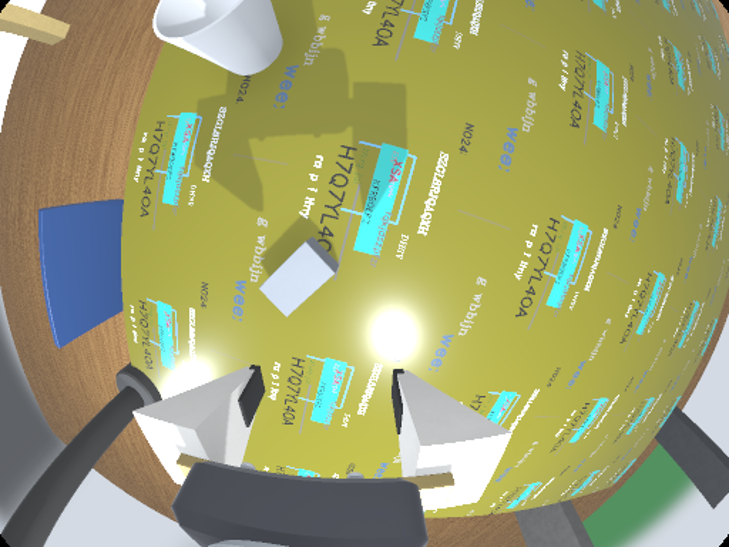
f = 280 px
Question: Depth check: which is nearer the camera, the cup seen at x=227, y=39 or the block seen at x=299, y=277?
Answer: the cup

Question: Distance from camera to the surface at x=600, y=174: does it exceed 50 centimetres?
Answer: no

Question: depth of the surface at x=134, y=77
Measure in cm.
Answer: approx. 88.2 centimetres

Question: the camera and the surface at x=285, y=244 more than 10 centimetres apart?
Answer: yes

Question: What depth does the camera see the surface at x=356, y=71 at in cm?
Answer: approx. 20.5 centimetres

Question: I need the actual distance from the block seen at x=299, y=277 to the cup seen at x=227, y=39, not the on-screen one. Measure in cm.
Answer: approx. 19.6 centimetres

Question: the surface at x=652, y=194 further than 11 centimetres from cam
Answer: yes

